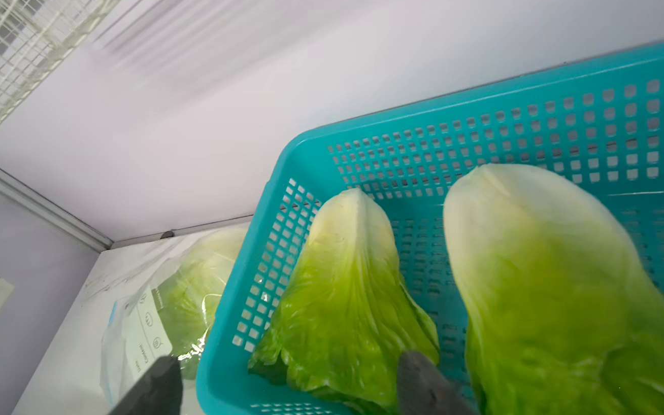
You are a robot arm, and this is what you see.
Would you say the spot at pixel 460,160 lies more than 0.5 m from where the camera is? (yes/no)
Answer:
No.
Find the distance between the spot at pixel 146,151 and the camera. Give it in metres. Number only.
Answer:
0.470
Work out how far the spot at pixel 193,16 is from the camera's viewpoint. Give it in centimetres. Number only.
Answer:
29.4
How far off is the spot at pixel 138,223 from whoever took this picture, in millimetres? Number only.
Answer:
667
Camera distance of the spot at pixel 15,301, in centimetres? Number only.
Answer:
61.3
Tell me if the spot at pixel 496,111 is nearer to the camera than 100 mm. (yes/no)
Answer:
No.
